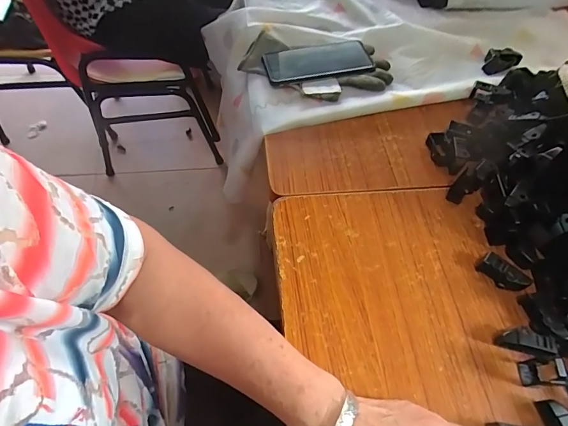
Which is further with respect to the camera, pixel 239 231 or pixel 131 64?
pixel 239 231

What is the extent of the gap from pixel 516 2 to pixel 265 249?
77.8 centimetres

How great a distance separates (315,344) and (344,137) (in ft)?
0.896

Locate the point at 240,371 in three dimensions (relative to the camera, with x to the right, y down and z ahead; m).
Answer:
(-0.034, 0.126, 0.296)

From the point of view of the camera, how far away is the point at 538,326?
0.369 metres

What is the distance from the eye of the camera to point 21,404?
7.40 inches

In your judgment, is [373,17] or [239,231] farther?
[239,231]

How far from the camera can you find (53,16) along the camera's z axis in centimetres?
78.5

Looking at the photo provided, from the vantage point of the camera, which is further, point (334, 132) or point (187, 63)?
point (187, 63)

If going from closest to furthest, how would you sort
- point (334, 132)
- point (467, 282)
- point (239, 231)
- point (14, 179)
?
1. point (14, 179)
2. point (467, 282)
3. point (334, 132)
4. point (239, 231)

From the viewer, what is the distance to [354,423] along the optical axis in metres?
0.282

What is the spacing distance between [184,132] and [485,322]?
107.2 centimetres

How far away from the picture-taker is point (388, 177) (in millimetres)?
473

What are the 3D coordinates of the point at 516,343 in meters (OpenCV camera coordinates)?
(0.221, 0.124, 0.354)

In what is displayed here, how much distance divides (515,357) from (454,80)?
1.335 feet

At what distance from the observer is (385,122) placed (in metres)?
0.522

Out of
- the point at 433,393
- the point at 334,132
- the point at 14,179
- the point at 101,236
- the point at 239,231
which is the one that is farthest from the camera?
the point at 239,231

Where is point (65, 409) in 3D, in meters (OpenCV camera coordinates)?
(-0.126, 0.113, 0.214)

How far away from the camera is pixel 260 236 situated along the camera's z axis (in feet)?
3.472

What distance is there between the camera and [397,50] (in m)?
0.585

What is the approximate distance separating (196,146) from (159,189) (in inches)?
7.73

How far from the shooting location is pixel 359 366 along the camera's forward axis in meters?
0.354

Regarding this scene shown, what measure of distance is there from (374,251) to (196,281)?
204 millimetres
